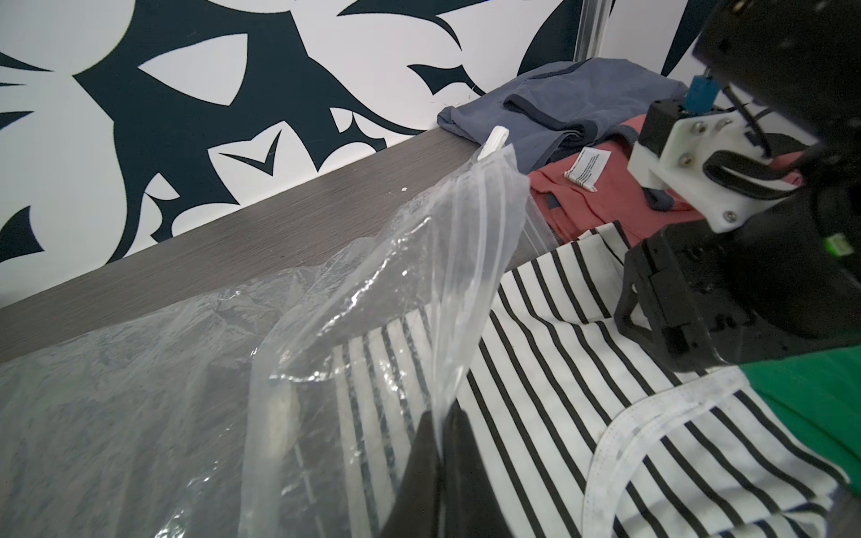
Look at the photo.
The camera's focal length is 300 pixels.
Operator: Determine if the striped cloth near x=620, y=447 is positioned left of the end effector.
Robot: nope
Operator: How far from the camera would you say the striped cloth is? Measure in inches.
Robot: 7.2
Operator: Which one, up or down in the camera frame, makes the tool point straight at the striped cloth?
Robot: down
